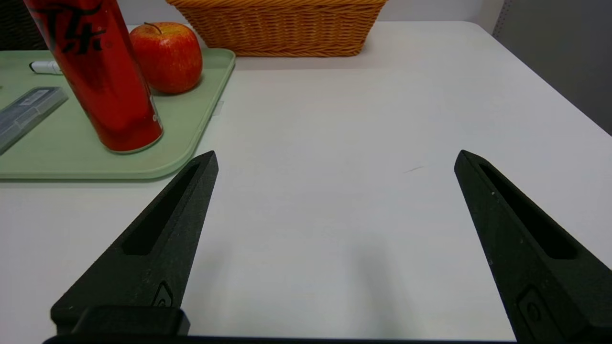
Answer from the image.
**Question:** Is it the spot at <486, 26> or the spot at <371, 271> that's farther from the camera?
**Answer:** My answer is the spot at <486, 26>.

